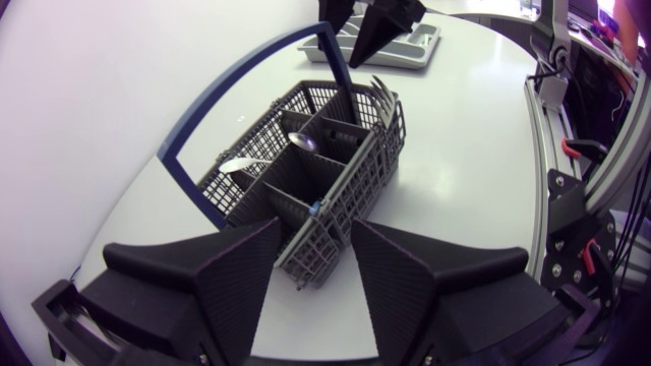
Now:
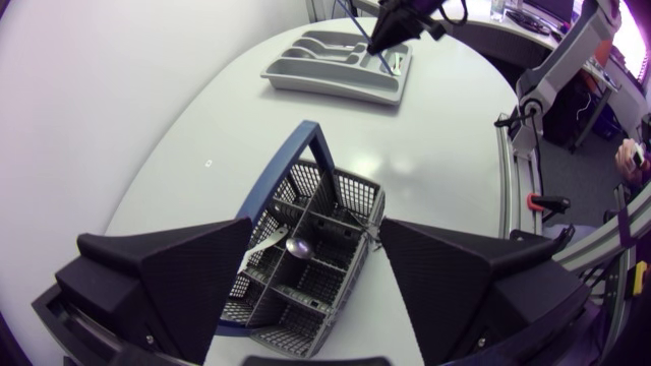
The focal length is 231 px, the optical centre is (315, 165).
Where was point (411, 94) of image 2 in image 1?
[438, 61]
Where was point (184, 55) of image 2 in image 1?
[228, 35]
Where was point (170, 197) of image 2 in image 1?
[199, 148]
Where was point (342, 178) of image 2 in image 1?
[359, 95]
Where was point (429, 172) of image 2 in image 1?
[457, 119]
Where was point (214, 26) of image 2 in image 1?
[257, 14]
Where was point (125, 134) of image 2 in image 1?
[166, 97]
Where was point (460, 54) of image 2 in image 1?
[488, 36]
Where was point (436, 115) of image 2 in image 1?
[464, 77]
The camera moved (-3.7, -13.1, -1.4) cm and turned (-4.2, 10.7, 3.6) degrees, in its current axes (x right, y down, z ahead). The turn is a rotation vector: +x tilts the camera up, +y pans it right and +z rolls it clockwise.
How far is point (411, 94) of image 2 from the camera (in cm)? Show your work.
Same point in image 1: (438, 61)
Lens distortion: too large to triangulate
Depth by eye ≈ 50.5 cm
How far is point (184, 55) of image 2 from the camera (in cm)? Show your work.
Same point in image 1: (228, 35)
Lens distortion: too large to triangulate
Depth by eye ≈ 60.2 cm
